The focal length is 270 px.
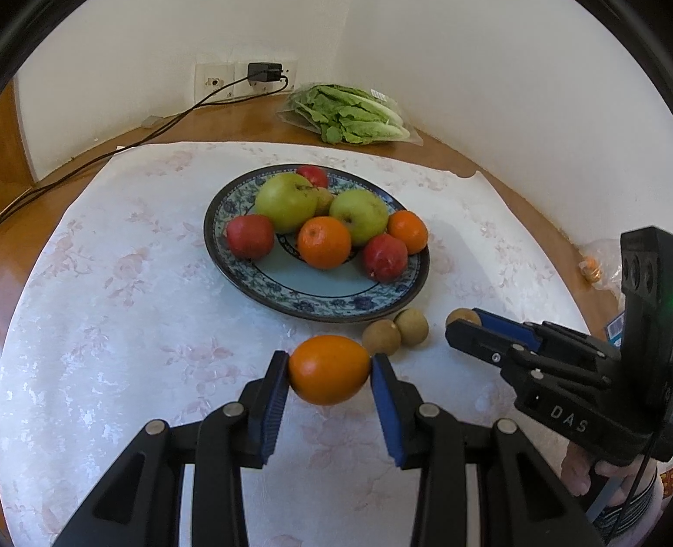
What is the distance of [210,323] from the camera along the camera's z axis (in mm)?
143

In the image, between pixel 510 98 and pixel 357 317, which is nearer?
pixel 357 317

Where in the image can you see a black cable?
(155, 134)

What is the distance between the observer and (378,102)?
39.5 centimetres

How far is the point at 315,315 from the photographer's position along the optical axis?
0.486 feet

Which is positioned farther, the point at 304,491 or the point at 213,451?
the point at 304,491

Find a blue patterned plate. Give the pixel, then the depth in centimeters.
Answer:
(321, 298), 16.9 centimeters

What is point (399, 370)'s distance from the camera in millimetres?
155

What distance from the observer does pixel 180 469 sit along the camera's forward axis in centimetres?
5.7

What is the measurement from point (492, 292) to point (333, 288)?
164 mm

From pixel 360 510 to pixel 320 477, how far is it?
0.096ft

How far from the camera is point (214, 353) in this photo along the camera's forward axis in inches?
5.21

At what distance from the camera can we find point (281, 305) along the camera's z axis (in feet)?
0.486

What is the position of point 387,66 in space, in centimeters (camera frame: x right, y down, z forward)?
(13.4, -53.2, 51.8)

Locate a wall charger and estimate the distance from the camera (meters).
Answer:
(264, 72), 0.386 meters

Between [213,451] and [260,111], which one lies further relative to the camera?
[260,111]

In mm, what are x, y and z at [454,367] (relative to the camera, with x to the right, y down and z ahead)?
(83, 65, 166)

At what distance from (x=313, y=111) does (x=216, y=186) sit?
20.8 centimetres

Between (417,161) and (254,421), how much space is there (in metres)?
0.441

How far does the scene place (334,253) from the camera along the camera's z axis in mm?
169

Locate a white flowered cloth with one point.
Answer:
(121, 298)
